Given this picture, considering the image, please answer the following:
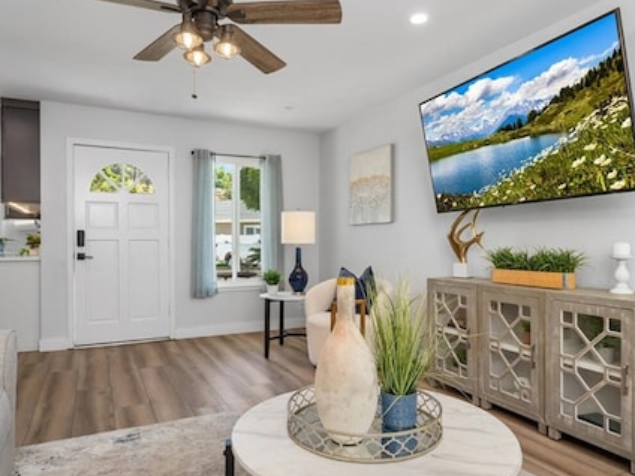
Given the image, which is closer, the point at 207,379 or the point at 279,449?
the point at 279,449

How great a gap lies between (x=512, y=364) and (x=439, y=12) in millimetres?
2162

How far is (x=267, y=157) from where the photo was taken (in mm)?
5480

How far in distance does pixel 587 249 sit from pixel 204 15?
2.46 m

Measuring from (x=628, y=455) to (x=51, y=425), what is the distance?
3.05 metres

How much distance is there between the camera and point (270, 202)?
5.44 meters

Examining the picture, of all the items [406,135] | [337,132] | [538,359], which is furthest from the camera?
[337,132]

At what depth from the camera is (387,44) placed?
10.5ft

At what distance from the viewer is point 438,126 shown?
11.1 feet

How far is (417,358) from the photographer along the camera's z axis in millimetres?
1465

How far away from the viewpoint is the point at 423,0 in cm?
262

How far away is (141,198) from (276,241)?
5.23 ft

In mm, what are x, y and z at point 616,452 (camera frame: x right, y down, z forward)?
(1425, 1026, 2186)

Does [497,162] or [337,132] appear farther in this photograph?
[337,132]

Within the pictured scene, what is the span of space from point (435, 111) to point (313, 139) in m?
2.60

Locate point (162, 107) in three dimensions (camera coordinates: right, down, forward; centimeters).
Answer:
(-160, -135, 466)

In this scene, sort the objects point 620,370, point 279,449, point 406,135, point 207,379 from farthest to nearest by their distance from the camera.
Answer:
point 406,135 → point 207,379 → point 620,370 → point 279,449

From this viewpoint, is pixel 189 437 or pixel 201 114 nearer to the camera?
pixel 189 437

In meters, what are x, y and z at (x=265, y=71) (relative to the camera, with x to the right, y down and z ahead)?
(-0.30, -0.96, 2.61)

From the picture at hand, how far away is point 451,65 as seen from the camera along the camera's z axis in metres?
3.58

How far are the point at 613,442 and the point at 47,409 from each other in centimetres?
324

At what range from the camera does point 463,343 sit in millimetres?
3107

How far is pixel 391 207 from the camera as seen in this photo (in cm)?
444
